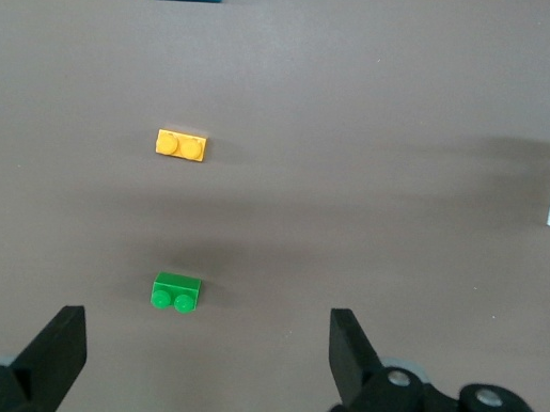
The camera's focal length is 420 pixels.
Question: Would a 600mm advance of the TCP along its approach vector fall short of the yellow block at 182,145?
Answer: No

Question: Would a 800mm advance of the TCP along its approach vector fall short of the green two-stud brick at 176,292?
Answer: No

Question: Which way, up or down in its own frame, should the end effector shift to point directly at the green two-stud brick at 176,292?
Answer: Down

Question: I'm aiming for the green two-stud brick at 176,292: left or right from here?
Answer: left

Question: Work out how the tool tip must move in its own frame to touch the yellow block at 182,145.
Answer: Left 60mm, up 49mm and forward 376mm

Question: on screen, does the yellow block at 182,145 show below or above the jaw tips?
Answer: Above

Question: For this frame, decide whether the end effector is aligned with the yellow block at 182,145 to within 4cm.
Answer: No

